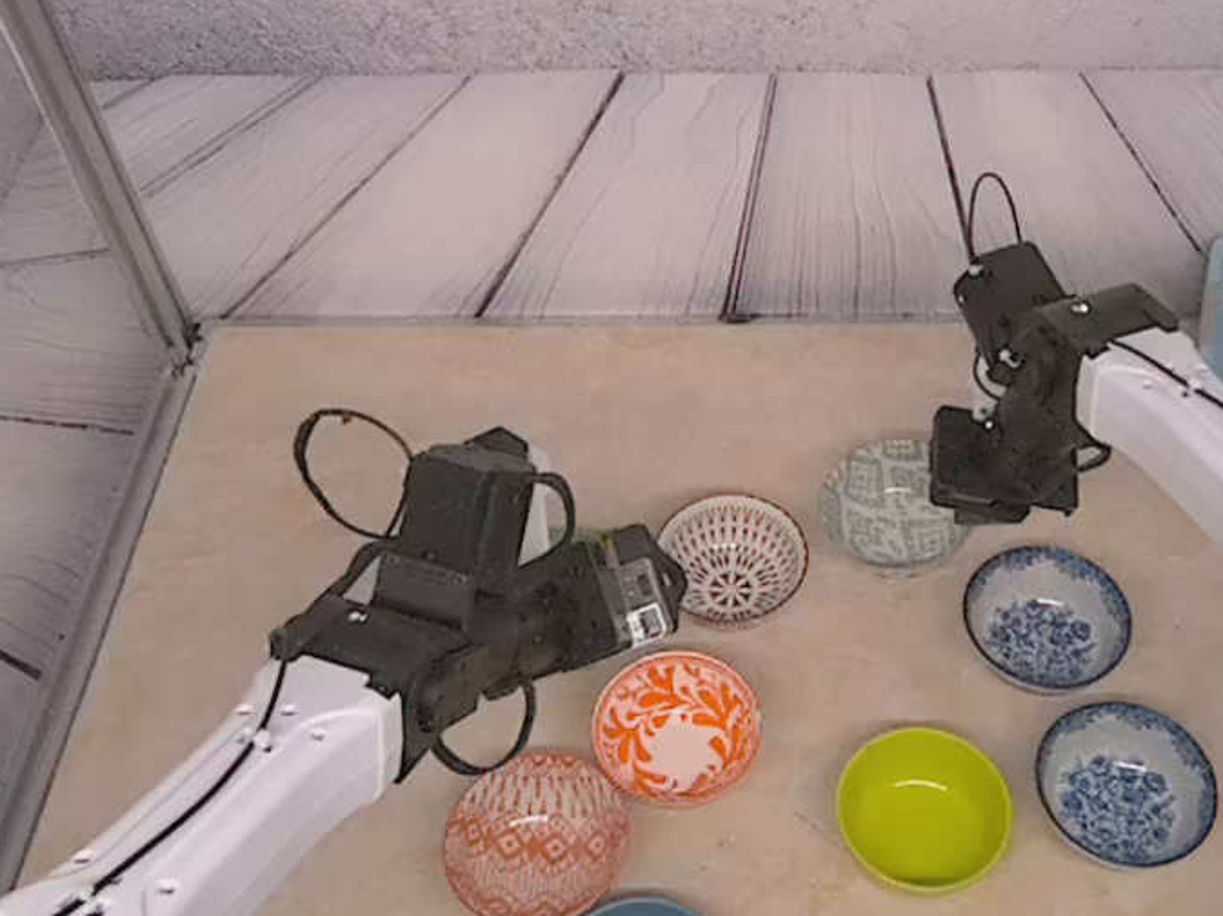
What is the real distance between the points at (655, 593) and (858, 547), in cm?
29.4
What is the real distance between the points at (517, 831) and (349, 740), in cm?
37.6
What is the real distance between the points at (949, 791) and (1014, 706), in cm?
9.4
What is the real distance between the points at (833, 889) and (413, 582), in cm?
39.7
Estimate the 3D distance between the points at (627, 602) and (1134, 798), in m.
0.392
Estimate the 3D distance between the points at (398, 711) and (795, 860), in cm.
40.6
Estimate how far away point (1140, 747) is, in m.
0.941
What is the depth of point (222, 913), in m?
0.495
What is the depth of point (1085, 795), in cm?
93.3
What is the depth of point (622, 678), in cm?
94.4
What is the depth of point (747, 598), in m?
1.035
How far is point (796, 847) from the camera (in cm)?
92.5
